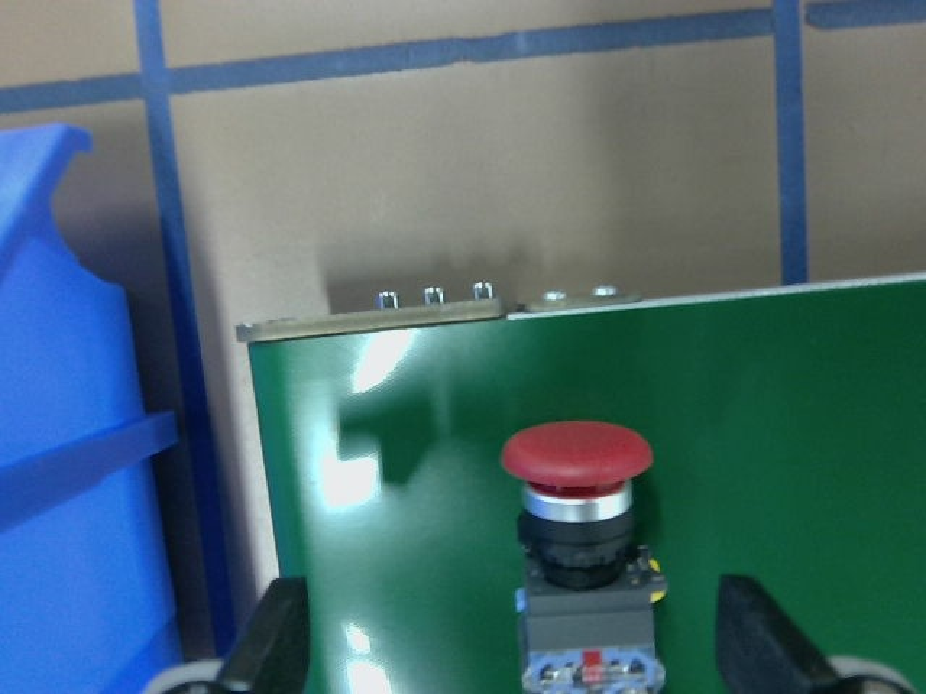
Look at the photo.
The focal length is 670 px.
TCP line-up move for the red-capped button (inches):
0.9 to the right, 0.9 up
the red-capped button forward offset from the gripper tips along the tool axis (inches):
1.3
